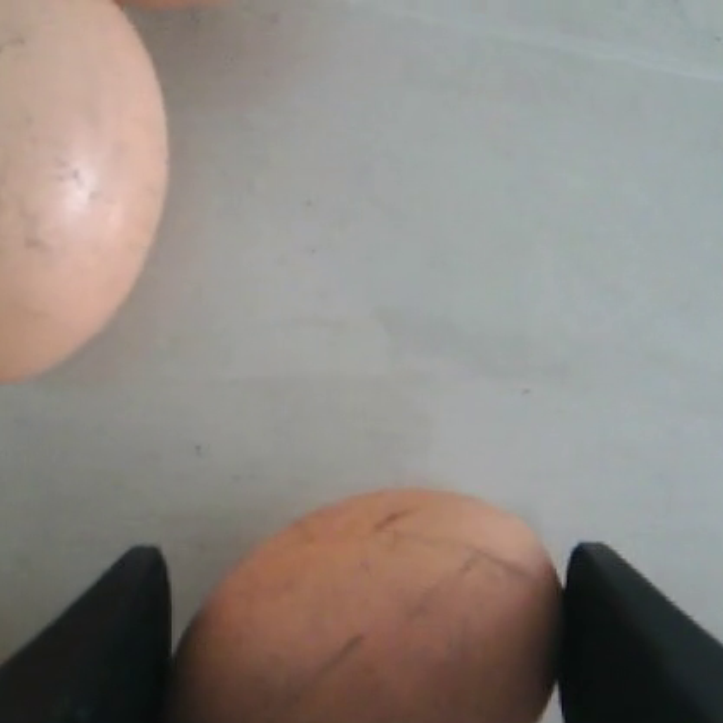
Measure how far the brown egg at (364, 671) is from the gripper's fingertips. Roughly 21mm.
